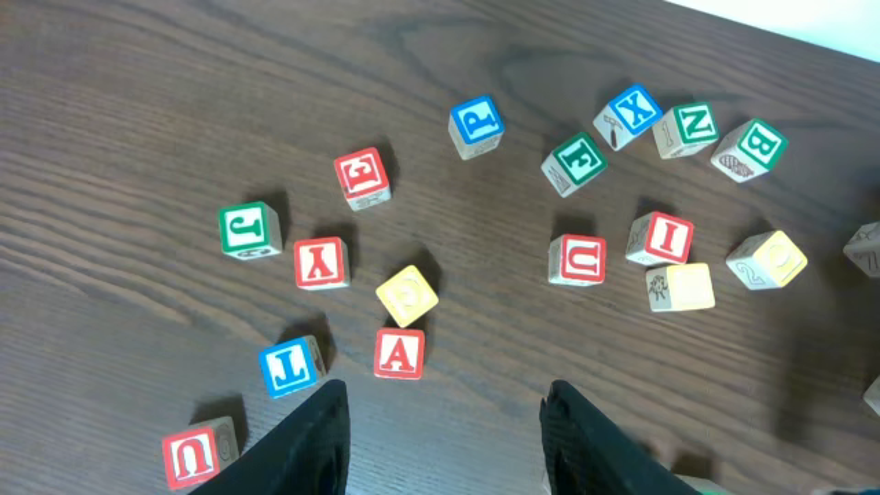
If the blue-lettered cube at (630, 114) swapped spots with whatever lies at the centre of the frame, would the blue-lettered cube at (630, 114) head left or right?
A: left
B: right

A

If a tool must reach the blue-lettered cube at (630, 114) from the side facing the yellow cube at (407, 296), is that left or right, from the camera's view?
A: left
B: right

A

